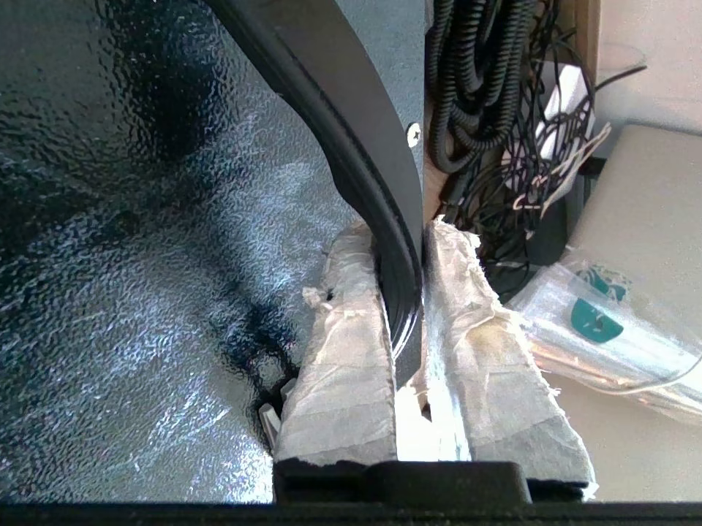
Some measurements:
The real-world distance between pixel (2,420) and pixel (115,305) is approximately 58 millimetres.
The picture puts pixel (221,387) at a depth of 280 millimetres.
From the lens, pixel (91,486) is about 229 millimetres away.
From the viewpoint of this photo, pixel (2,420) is 187 millimetres away.
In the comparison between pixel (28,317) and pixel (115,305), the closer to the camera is pixel (28,317).
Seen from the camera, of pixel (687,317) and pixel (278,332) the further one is pixel (687,317).
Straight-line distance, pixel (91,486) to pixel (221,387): 78 millimetres.
